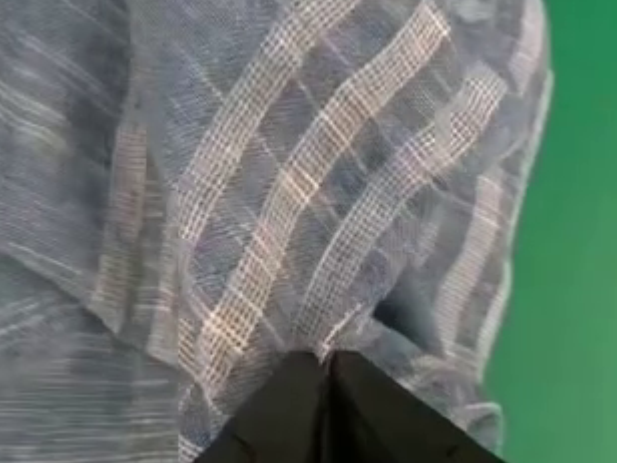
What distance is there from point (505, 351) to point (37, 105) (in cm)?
14.0

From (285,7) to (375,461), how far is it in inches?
3.32

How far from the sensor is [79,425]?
0.12 m

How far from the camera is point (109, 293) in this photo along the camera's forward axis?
5.15 inches

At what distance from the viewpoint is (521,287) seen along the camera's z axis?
197 mm

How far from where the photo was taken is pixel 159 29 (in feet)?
0.39

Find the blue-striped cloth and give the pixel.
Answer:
(375, 327)

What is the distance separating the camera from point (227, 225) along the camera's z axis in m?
0.11

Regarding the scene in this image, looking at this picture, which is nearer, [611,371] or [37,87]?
[37,87]

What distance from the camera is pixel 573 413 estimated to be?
0.607 feet

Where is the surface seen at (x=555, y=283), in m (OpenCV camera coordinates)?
(0.074, 0.016, 0.199)

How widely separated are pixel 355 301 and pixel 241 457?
57 mm

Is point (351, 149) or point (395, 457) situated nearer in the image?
point (395, 457)

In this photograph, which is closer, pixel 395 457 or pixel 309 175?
pixel 395 457

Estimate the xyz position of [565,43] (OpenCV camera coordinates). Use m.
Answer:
(0.088, -0.065, 0.234)

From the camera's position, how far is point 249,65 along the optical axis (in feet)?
0.39

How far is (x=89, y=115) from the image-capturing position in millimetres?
133

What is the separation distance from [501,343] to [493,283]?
0.02m
